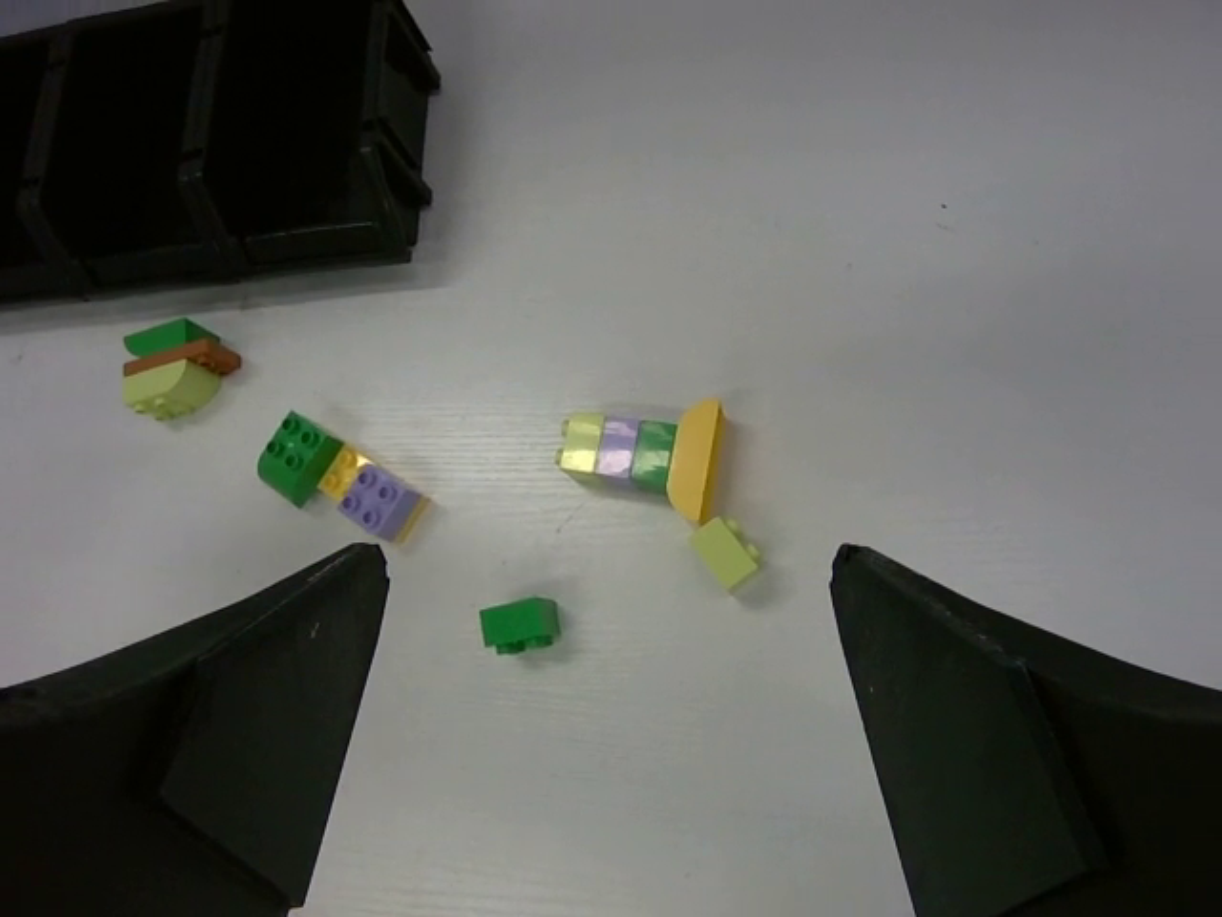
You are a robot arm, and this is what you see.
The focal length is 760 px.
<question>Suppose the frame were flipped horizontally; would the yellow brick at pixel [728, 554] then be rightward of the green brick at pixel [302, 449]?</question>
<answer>no</answer>
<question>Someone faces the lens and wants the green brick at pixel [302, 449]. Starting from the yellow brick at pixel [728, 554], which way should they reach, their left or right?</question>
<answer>right</answer>
